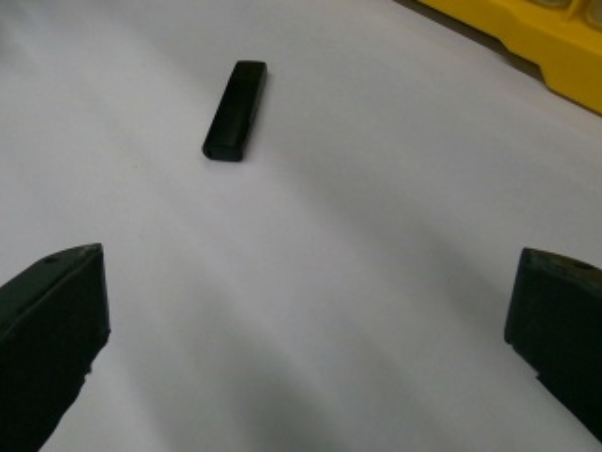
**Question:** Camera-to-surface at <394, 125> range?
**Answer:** About 8 inches

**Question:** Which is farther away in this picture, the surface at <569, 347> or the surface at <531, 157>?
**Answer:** The surface at <531, 157>

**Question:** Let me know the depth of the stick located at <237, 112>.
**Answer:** About 7 inches

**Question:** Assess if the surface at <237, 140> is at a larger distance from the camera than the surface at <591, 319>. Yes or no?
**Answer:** Yes

